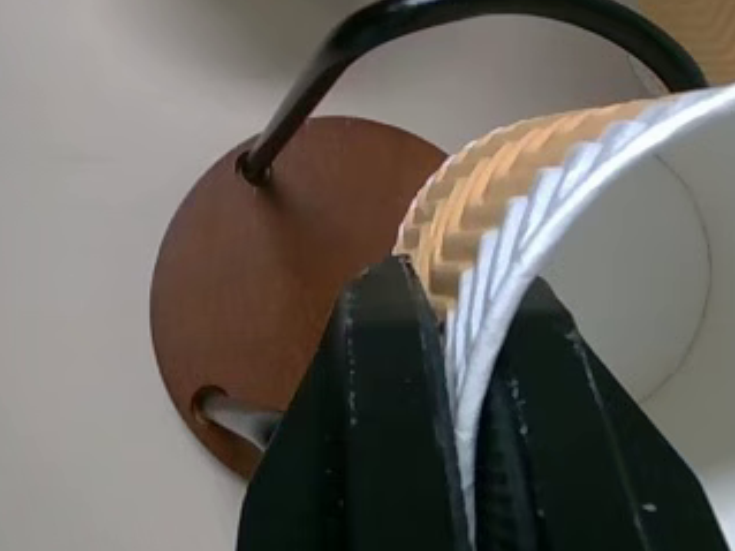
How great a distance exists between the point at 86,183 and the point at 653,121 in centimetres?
20.2

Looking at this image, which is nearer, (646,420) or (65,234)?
(646,420)

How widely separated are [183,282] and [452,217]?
16.1 centimetres

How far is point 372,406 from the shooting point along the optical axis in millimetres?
68

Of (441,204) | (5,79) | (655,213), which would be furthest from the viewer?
(5,79)

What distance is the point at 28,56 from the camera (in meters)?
0.246

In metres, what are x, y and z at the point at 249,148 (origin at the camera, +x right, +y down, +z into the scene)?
(-0.033, -0.036, 0.252)

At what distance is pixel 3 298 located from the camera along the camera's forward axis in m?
0.239

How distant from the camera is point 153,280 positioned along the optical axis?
243 millimetres

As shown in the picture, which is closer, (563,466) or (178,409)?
(563,466)

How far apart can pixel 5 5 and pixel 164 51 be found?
4.6 centimetres

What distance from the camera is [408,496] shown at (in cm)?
6.2

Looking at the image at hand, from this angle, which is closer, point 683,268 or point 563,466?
point 563,466

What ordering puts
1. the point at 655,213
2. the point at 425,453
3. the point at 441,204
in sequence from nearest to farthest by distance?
the point at 425,453 → the point at 441,204 → the point at 655,213

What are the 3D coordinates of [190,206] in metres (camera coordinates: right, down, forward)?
(-0.049, -0.019, 0.247)

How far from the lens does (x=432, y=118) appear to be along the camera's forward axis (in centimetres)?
28.0

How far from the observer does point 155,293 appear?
242 mm

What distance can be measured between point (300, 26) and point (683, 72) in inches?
5.81

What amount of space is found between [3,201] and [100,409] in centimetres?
6.2

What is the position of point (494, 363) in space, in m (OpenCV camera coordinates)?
(0.010, 0.007, 0.073)

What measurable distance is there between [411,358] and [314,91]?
4.31 inches

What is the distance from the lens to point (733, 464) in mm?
138

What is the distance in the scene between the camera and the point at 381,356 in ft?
0.234
